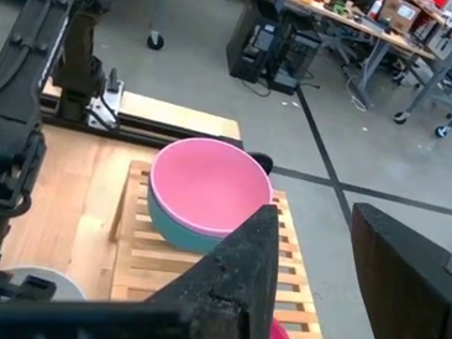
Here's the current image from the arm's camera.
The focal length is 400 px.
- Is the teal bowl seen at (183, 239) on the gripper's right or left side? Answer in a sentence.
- In this image, the teal bowl seen at (183, 239) sits on the gripper's left.
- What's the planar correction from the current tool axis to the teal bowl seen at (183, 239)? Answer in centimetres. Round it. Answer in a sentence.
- To line the gripper up with the teal bowl seen at (183, 239) in its own frame, it should move 12 cm left and 20 cm down.
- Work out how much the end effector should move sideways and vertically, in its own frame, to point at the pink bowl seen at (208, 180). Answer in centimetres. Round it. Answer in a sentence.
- In the end effector's frame, pointing the fingers straight at the pink bowl seen at (208, 180) calls for a shift of 10 cm left and 17 cm down.
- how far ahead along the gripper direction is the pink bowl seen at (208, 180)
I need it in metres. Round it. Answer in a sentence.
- Counting only the direction the gripper points, the pink bowl seen at (208, 180) is ahead of the jaw tips by 0.39 m.
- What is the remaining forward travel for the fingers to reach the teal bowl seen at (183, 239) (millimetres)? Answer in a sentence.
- Moving straight along its axis, the tool tip reaches the level of the teal bowl seen at (183, 239) after 291 mm.
